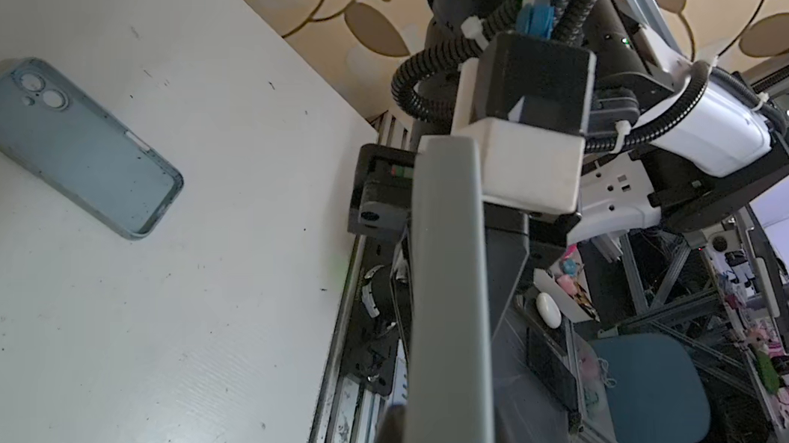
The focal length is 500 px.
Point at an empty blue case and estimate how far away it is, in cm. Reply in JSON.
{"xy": [72, 146], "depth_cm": 39.6}
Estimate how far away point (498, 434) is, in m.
0.081
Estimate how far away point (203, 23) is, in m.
0.572
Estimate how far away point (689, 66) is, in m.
0.361
